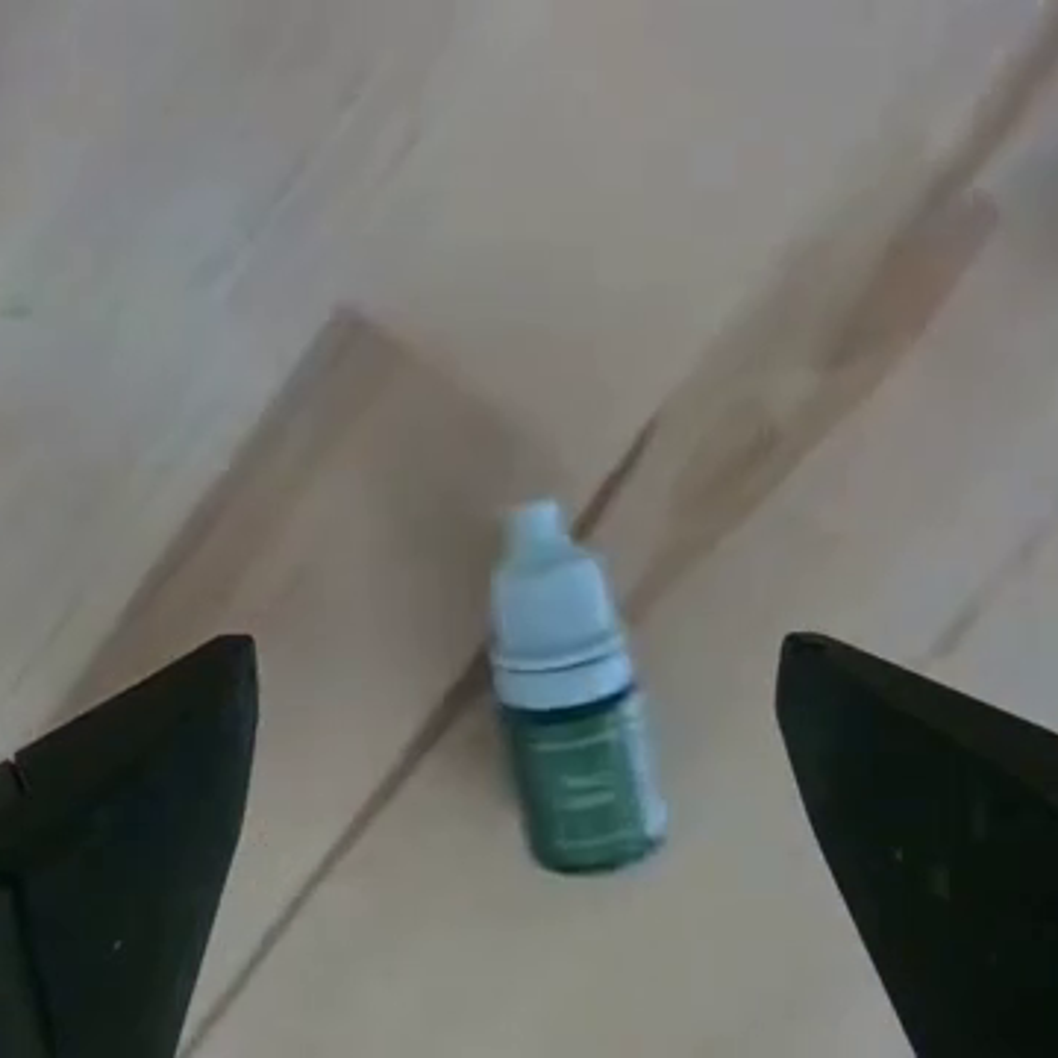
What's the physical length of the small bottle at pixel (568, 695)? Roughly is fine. roughly 5cm
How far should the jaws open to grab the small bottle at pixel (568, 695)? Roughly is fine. roughly 2cm
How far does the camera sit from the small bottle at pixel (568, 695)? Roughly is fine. roughly 12cm
